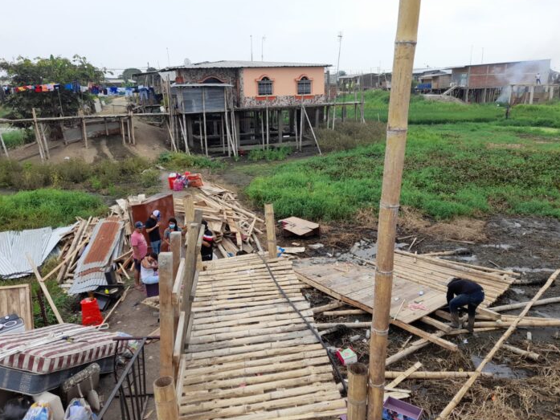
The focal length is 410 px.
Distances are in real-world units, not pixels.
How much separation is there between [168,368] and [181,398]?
441mm

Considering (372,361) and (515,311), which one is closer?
(372,361)

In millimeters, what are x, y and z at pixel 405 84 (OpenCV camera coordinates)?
(842, -842, 2703)

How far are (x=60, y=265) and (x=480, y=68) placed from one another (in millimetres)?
46196

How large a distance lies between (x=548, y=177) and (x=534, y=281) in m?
9.28

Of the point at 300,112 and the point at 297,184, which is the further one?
the point at 300,112

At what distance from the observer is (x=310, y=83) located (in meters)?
26.1

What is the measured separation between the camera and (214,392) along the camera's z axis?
14.0 feet

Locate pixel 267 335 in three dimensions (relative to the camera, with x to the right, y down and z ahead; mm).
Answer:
(-166, 1629, 5286)

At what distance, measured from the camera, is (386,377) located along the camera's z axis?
5.76 m

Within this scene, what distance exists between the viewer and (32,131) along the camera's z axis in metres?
24.4

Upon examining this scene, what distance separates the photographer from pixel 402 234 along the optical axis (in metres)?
12.1

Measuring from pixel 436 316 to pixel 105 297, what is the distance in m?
6.50

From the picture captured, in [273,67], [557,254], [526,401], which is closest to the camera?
[526,401]

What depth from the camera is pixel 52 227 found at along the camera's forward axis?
11.4m

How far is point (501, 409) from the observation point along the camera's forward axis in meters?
5.02

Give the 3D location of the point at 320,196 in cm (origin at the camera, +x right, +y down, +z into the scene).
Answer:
(137, -46, 1377)

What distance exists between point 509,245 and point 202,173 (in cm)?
1330

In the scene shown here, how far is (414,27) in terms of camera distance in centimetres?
269

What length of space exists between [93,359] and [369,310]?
447 cm

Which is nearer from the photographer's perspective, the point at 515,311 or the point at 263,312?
the point at 263,312

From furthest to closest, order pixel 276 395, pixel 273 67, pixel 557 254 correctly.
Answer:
pixel 273 67 → pixel 557 254 → pixel 276 395

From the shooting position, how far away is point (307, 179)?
53.4 ft
